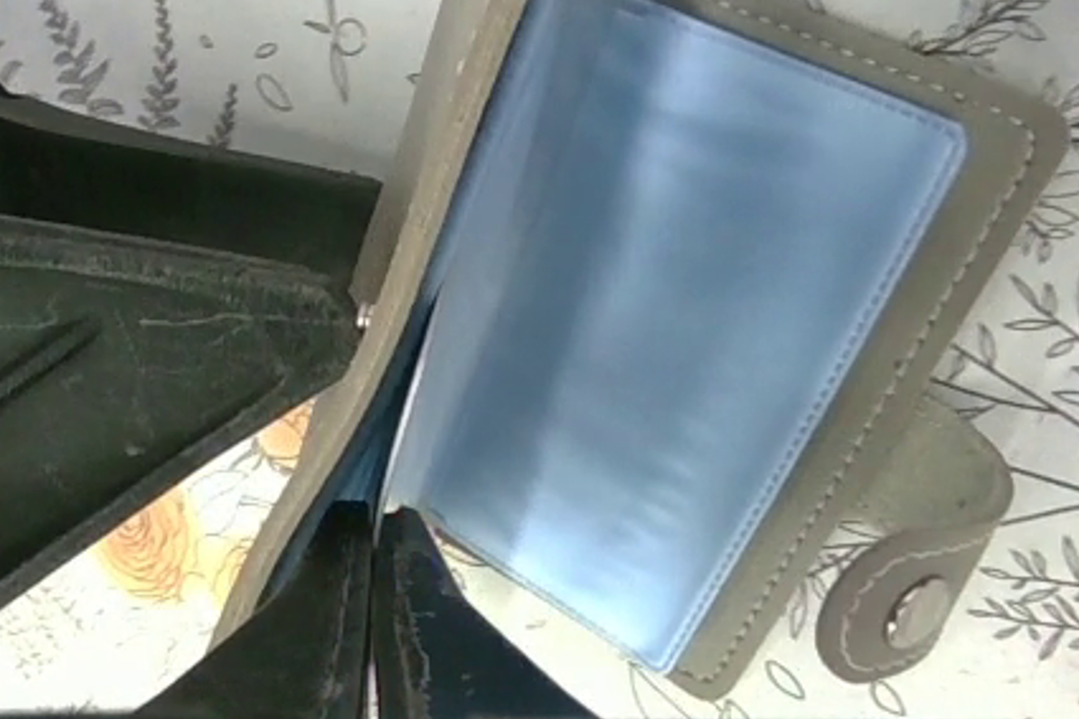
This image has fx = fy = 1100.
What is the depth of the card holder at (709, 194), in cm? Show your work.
Real size ≈ 9.6 cm
Edges: (366, 254), (1010, 482)
Size in pixels = √((1010 - 366)² + (482 - 254)²) = 683 px
Depth = focal length · real size / size in pixels = 1100 · 9.6 / 683 = 15.5 cm
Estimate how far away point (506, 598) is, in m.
0.204
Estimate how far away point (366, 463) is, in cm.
14.8
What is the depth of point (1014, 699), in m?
0.158
